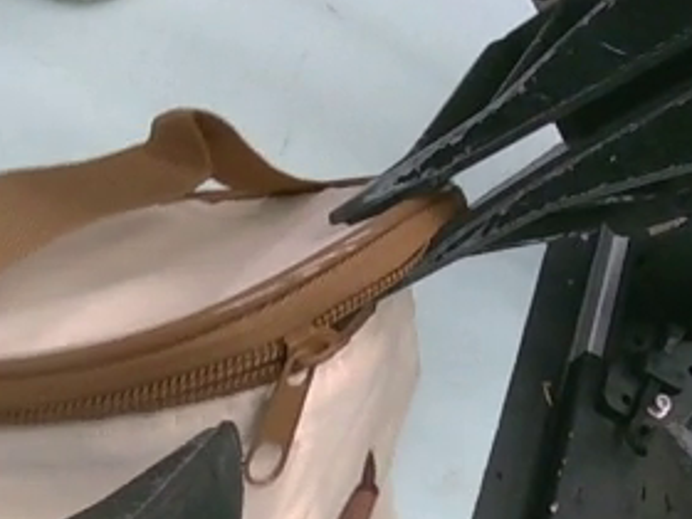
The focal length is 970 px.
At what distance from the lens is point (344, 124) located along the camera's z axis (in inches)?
21.99

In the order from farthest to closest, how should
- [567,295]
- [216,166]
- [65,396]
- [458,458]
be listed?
1. [567,295]
2. [458,458]
3. [216,166]
4. [65,396]

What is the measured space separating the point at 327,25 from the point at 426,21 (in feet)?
0.228

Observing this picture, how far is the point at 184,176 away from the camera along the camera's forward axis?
23.5 cm

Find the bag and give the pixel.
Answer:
(95, 490)

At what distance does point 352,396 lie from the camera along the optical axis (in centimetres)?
20.7

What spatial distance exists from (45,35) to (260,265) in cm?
36.2

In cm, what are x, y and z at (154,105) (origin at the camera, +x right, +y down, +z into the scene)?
(-9.7, -7.9, 51.9)

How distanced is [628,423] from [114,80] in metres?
0.330

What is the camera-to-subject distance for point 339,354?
0.197m

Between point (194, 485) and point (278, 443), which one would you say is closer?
point (194, 485)

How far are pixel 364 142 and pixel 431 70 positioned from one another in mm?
78

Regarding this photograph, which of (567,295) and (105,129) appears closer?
(105,129)

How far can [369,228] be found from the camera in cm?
19.4

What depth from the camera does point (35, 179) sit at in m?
0.224

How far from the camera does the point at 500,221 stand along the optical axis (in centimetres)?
20.1

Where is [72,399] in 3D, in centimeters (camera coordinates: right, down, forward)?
(-4.9, 2.6, 18.0)

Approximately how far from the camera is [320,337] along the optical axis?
0.187 meters
